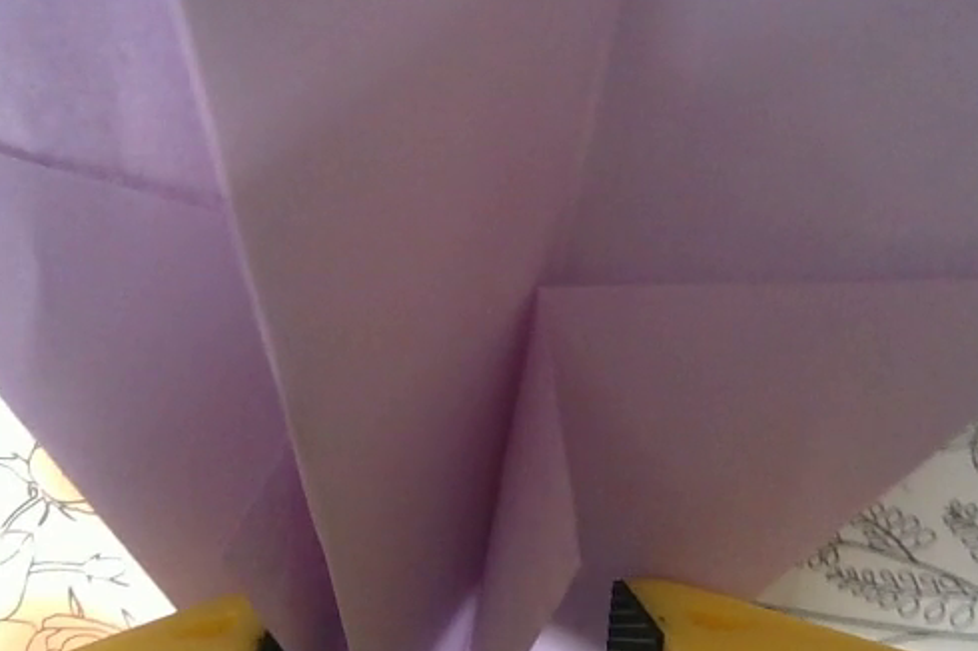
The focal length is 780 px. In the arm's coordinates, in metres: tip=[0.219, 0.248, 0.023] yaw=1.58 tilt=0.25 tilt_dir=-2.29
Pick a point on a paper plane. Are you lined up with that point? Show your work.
Paper plane: pixel (404, 244)
Spot straight below the gripper: (461, 618)
Offset right in the picture ≈ -0.002 m
Offset up in the picture ≈ 0.047 m
Picture right, in the arm's axes = (cos(yaw), sin(yaw)) = (cos(1.58), sin(1.58)) = (-0.009, 1.000)
Picture up, in the arm's axes = (-sin(yaw), cos(yaw)) = (-1.000, -0.009)
Move = offset right × picture right + offset up × picture up = -0.002 × (-0.009, 1.000) + 0.047 × (-1.000, -0.009) = (-0.047, -0.002) m
New position = tip + move = (0.219, 0.248) + (-0.047, -0.002) = (0.172, 0.246) m
Distance to move = √((-0.047)² + (-0.002)²) = 0.047 m
Lined up (within 0.02 m)? 0.047 ≥ 0.02, so no
